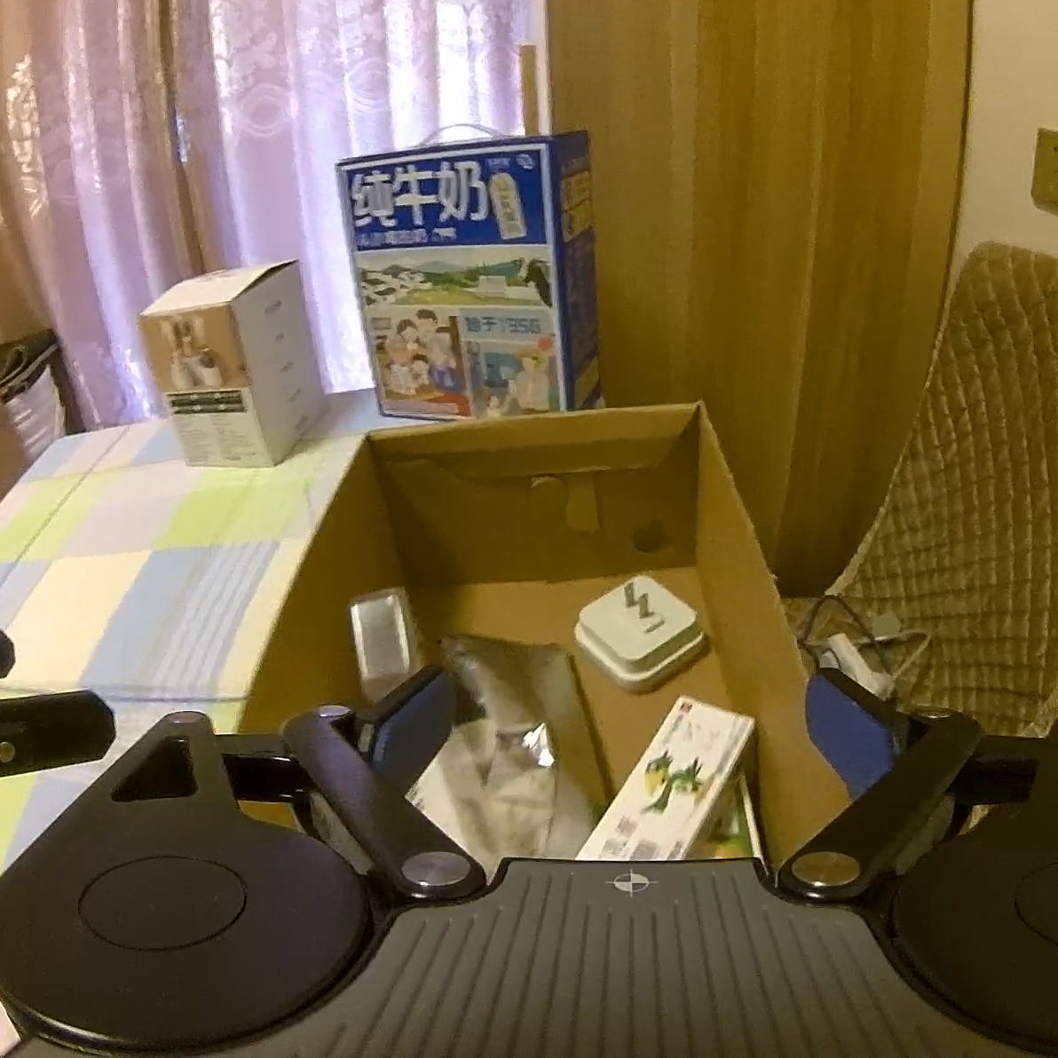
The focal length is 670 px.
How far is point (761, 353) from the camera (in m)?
0.783
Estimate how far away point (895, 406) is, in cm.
86.1
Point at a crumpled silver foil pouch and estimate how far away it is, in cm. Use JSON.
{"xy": [509, 738], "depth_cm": 28.2}
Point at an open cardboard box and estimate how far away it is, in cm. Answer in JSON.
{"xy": [744, 517], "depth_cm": 30.2}
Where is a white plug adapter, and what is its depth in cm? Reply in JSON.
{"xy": [640, 631], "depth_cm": 38.0}
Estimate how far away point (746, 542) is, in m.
0.301
